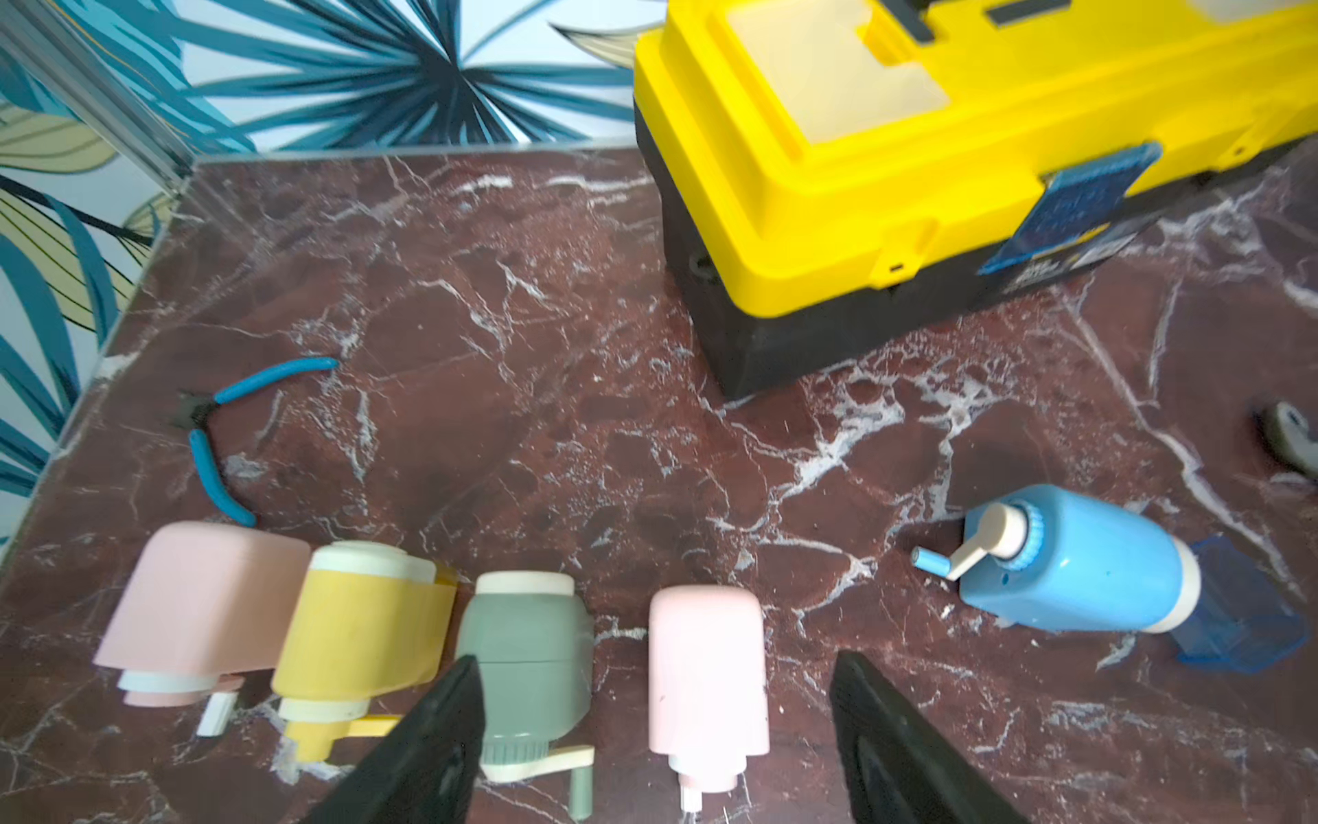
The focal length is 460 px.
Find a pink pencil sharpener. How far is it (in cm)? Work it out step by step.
Pixel: (707, 622)
Edge pixels: (649, 699), (766, 697)
Size in pixels = sqrt((766 - 649)^2 + (699 - 697)^2) = 117 px
Actual size: about 5.2 cm
Distance = focal length * actual size / size in pixels = 460 * 5.2 / 117 = 20.4 cm
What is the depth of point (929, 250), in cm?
21.4
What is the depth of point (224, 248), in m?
0.40
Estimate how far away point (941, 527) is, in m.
0.31
